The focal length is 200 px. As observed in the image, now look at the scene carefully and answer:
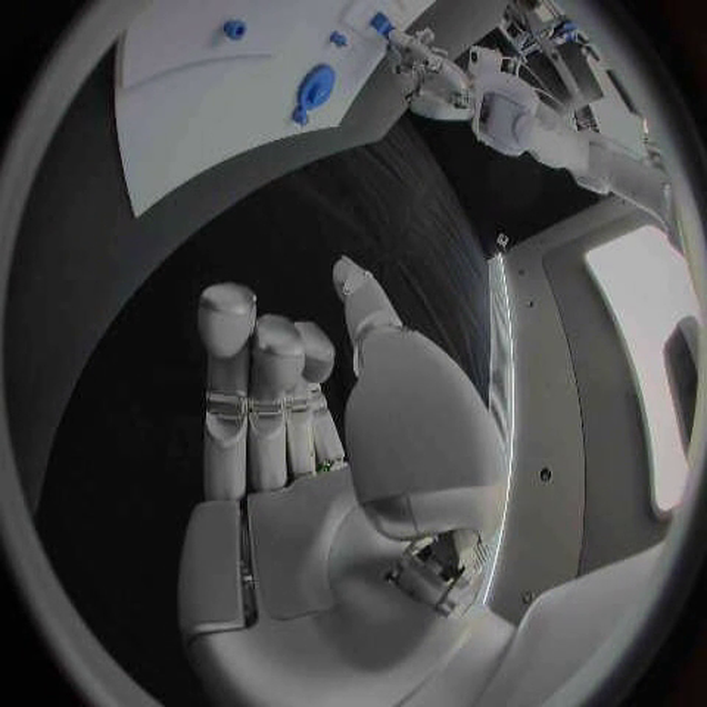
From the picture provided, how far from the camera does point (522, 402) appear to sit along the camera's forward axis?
123.6 centimetres

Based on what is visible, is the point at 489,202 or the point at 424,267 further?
the point at 489,202

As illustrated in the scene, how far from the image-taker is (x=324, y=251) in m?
0.739

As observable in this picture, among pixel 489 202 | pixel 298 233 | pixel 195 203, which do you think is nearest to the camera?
pixel 195 203

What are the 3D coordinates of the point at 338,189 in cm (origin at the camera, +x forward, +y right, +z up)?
(84.5, -4.6, 64.4)

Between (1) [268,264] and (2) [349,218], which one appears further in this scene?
(2) [349,218]

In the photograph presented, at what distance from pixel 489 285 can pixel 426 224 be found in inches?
59.25

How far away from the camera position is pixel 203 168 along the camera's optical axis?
0.502 ft

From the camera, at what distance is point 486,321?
1.761 metres

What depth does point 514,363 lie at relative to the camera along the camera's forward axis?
1.444 metres

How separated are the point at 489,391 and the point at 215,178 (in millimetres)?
1978

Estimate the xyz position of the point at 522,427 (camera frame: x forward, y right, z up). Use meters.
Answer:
(1.149, 1.356, -0.461)

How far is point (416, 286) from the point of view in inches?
42.33

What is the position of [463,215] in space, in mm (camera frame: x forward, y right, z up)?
(2075, 1493, 1426)

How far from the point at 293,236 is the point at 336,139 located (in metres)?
0.350

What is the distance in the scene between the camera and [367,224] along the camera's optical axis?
3.024 feet

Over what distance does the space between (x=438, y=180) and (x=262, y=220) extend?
213.6 cm

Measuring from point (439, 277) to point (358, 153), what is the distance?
0.859 m

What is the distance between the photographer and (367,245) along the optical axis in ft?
2.938

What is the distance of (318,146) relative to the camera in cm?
33.7

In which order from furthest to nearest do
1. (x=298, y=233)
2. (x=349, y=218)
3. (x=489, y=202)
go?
1. (x=489, y=202)
2. (x=349, y=218)
3. (x=298, y=233)

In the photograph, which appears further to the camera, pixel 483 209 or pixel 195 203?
pixel 483 209

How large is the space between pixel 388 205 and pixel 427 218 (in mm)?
505
